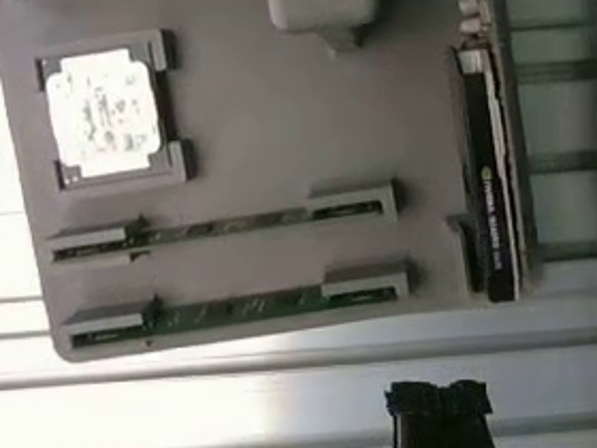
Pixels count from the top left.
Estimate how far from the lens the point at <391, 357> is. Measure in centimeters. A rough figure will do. Around 38 cm.
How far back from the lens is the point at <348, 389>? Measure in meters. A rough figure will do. The camera is 0.39 m from the point at <348, 389>.
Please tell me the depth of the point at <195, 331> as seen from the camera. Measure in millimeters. That's 357 mm.
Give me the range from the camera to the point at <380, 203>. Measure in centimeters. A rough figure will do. 35 cm from the camera.
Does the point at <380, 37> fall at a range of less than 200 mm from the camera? No.
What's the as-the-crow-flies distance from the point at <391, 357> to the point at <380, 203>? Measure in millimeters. Roughly 76 mm.
